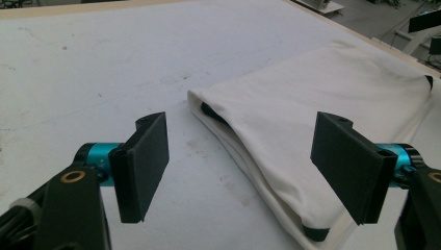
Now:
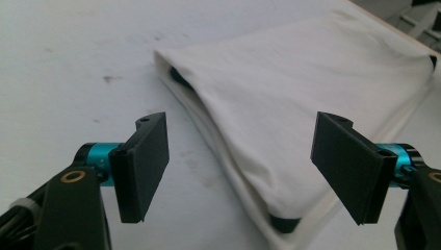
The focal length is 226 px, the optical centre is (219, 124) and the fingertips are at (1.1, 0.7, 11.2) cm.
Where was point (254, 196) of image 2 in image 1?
[287, 211]
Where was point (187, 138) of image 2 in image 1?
[223, 164]
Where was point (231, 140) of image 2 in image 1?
[262, 164]
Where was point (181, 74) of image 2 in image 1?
[213, 108]
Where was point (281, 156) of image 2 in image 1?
[306, 175]
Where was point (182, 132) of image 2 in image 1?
[217, 159]
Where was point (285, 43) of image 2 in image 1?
[295, 74]
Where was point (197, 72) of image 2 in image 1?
[225, 106]
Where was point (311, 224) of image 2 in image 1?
[338, 234]
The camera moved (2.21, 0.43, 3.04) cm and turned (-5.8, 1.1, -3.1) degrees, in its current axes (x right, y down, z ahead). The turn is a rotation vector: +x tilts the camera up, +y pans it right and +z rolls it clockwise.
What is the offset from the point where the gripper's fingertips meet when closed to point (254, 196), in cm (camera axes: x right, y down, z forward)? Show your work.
In image 1: (287, 211)
Lens distortion: small
Without the rotation = (287, 211) rotated by (5.8, -1.1, 3.1) degrees = (276, 189)
Shift in x = 276 - 254 = 22 px
Pixels from centre = 276 - 219 = 57 px
Depth = (focal length * move right - pixels from centre * move ahead) / shift = (226 * 2.21 - 57 * 3.04) / 22 = (499.46 - 173.28) / 22 = 326.18 / 22 = 14.8 cm
Right of the camera = (x - centre x) * depth / focal length = (254 - 219) * 14.8 / 226 = 2.3 cm
Down from the camera = (y - centre y) * depth / focal length = (196 - 124) * 14.8 / 226 = 4.7 cm
Offset = (right, down, depth) - fingertips = (2.3, 4.7, 14.8) - (1.1, 0.7, 11.2) = (1.2, 4.0, 3.6) cm
Between the fingers? no
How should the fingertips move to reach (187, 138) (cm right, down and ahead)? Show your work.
In image 1: (223, 164)
Lens distortion: small
Without the rotation = (223, 164) rotated by (5.8, -1.1, 3.1) degrees = (217, 141)
Shift in x = 217 - 187 = 30 px
Pixels from centre = 217 - 219 = -2 px
Depth = (focal length * move right - pixels from centre * move ahead) / shift = (226 * 2.21 - (-2) * 3.04) / 30 = (499.46 - (-6.08)) / 30 = 505.54 / 30 = 16.9 cm
Right of the camera = (x - centre x) * depth / focal length = (187 - 219) * 16.9 / 226 = -2.4 cm
Down from the camera = (y - centre y) * depth / focal length = (138 - 124) * 16.9 / 226 = 1.0 cm
Offset = (right, down, depth) - fingertips = (-2.4, 1.0, 16.9) - (1.1, 0.7, 11.2) = (-3.5, 0.3, 5.7) cm
Between the fingers? no
